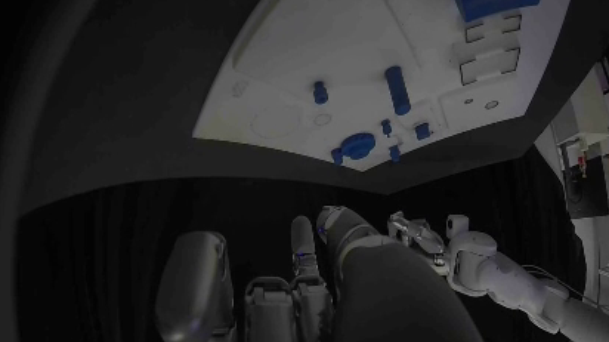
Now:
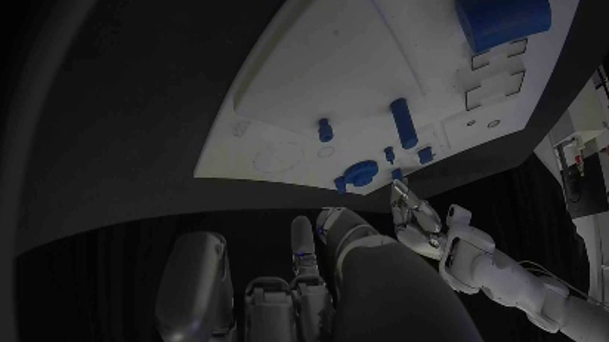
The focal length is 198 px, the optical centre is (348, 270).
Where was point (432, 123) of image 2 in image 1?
[429, 98]
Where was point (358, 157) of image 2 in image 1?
[354, 128]
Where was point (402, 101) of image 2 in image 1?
[397, 69]
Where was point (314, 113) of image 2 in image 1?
[310, 75]
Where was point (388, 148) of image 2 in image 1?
[384, 121]
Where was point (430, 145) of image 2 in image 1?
[428, 122]
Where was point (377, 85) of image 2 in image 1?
[372, 51]
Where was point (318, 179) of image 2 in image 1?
[315, 149]
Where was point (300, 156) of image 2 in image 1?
[297, 122]
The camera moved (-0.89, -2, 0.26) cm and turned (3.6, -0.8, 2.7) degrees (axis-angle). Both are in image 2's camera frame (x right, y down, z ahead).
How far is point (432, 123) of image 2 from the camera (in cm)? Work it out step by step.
In image 1: (429, 98)
Lens distortion: too large to triangulate
Depth ≈ 22.5 cm
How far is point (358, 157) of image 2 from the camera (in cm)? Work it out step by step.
In image 1: (354, 128)
Lens distortion: too large to triangulate
Depth ≈ 28.2 cm
